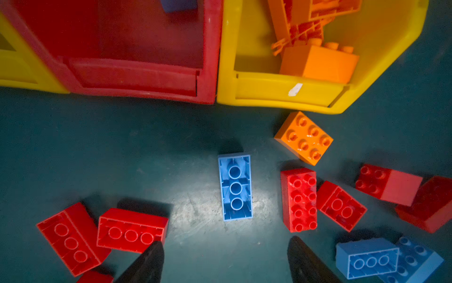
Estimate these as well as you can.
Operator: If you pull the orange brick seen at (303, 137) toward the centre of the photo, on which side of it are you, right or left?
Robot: left
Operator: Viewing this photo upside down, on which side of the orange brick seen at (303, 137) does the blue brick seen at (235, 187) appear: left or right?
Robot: right
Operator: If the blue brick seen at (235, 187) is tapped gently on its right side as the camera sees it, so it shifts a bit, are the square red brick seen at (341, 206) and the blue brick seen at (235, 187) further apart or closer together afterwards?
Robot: further apart
